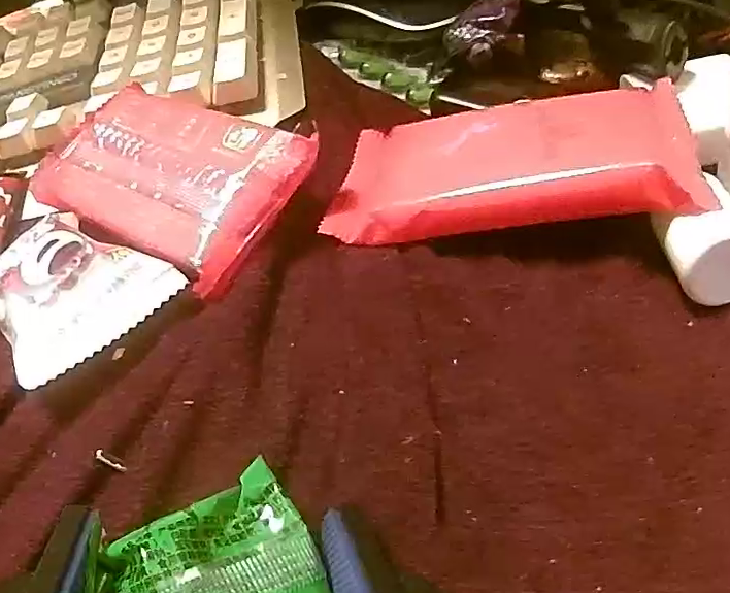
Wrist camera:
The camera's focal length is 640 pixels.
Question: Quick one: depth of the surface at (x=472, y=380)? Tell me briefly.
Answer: Roughly 150 millimetres.

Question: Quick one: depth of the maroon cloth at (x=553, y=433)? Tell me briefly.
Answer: The camera is 138 millimetres from the maroon cloth at (x=553, y=433).

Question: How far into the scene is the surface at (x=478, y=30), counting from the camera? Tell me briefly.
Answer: The depth is 221 millimetres.

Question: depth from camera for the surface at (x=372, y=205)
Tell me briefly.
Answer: Depth: 185 millimetres.

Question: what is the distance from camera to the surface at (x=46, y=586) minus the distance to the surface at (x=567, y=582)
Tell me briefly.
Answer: About -35 millimetres.

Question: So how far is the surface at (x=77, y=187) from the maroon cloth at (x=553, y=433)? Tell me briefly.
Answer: About 172 millimetres apart.

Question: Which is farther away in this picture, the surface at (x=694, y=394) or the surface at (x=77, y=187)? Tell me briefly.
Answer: That's the surface at (x=77, y=187).

